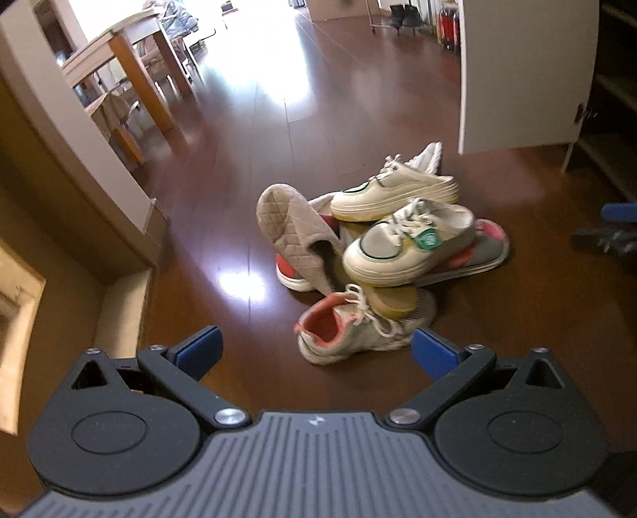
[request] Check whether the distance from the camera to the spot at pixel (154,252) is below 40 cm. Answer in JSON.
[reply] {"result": false}
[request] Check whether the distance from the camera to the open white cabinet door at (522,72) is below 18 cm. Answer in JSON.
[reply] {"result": false}
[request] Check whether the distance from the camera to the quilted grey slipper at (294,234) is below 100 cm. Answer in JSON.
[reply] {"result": true}
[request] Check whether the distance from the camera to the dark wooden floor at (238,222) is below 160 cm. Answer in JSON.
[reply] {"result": true}
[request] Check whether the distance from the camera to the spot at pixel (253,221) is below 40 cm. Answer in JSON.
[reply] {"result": false}
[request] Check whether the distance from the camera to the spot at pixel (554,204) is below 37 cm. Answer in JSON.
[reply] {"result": false}
